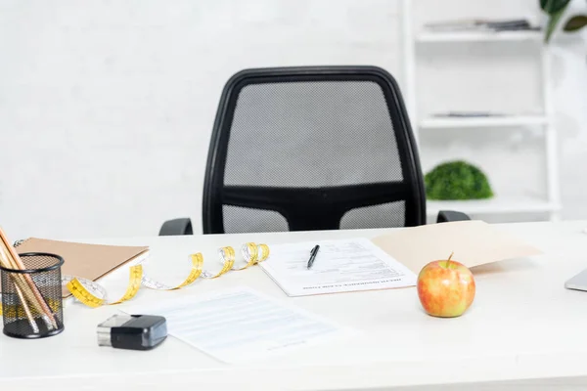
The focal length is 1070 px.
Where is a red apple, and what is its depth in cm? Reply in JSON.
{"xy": [445, 288], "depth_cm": 146.3}
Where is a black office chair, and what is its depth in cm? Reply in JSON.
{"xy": [312, 154], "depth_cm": 227.7}
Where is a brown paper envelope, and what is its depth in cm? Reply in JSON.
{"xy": [456, 241], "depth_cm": 174.7}
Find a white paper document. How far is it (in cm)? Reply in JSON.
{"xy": [242, 325], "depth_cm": 146.1}
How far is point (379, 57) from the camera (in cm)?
330.4
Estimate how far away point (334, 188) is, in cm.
227.5
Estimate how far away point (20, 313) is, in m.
1.462
